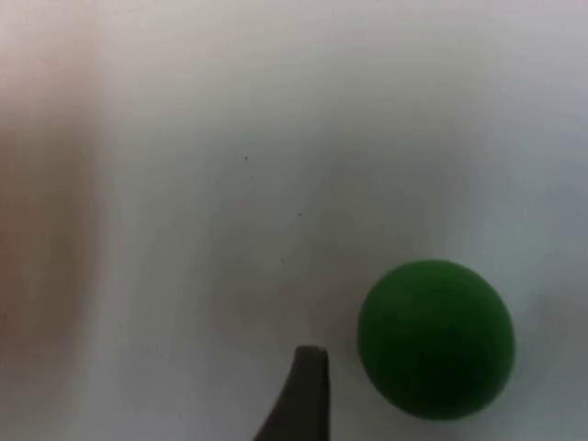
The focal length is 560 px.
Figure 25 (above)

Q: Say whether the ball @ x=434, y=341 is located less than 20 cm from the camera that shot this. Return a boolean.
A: true
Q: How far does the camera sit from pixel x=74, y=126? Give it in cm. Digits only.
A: 20.1
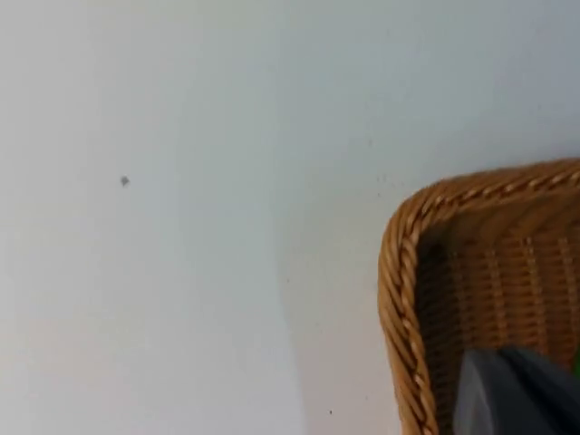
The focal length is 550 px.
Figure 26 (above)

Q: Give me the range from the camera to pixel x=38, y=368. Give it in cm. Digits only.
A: 25.7
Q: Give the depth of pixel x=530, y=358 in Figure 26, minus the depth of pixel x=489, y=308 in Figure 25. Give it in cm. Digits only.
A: -4.4
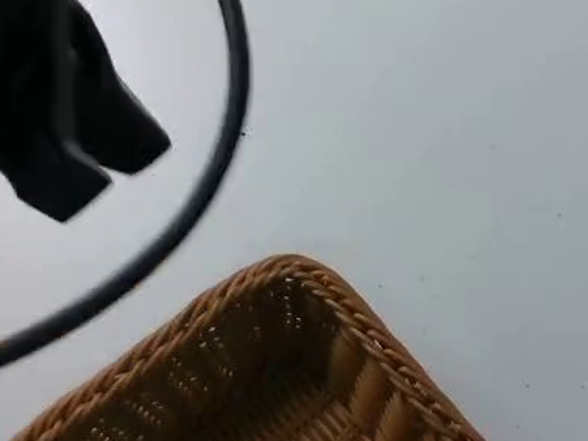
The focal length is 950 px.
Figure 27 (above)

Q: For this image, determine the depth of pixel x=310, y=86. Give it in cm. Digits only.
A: 59.1
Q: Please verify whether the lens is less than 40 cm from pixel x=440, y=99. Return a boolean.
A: false
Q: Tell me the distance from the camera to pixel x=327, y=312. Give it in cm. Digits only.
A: 45.4
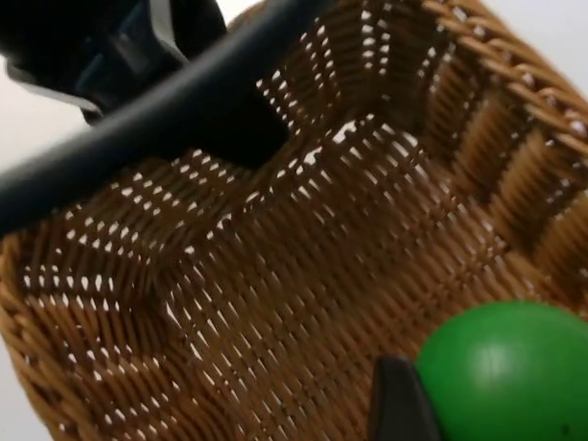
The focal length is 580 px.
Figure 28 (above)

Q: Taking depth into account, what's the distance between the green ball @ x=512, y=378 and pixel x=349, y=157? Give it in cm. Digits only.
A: 16.6
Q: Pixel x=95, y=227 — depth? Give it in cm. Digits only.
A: 23.3
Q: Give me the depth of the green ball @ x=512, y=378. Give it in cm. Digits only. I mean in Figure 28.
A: 10.4
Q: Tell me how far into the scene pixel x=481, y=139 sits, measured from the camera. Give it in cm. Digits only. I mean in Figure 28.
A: 22.3
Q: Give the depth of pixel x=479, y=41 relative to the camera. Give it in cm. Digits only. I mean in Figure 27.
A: 60.2
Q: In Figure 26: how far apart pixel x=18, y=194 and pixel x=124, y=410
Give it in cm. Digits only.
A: 11.1
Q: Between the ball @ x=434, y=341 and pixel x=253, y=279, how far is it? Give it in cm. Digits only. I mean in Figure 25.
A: 6.7
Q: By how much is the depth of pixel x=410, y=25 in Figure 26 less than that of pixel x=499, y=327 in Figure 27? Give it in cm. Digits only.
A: 22.3
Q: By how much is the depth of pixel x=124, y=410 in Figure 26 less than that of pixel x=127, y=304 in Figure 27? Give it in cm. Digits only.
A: 26.9
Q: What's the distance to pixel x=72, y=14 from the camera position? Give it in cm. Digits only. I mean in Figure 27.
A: 30.7
